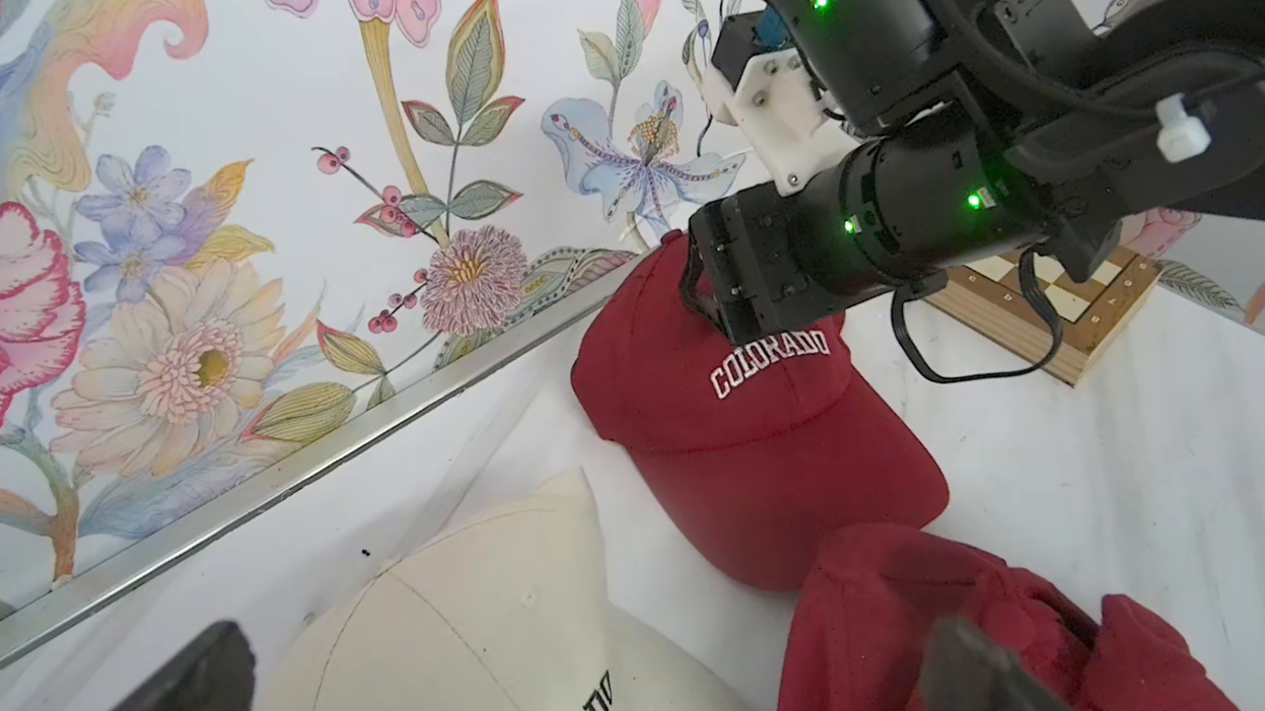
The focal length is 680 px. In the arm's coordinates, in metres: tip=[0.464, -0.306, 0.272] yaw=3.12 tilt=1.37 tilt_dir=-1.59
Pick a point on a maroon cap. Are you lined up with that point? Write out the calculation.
Maroon cap: at (773, 452)
Where the gripper would land if lowered straight down: below the image
Error right in the image ≈ 0.095 m
Error up in the image ≈ 0.202 m
Image right, in the arm's axes = (cos(yaw), sin(yaw)) = (cos(3.12), sin(3.12)) = (-1.000, 0.022)
Image up, in the arm's axes = (-sin(yaw), cos(yaw)) = (-0.022, -1.000)
Move = error right * image right + error up * image up = 0.095 * (-1.000, 0.022) + 0.202 * (-0.022, -1.000) = (-0.099, -0.200) m
Goal = tip + move = (0.464, -0.306) + (-0.099, -0.200) = (0.365, -0.506) m
Length of the move = sqrt((-0.099)^2 + (-0.200)^2) = 0.223 m
Lined up (within 0.02 m)? 0.223 >= 0.02, so no
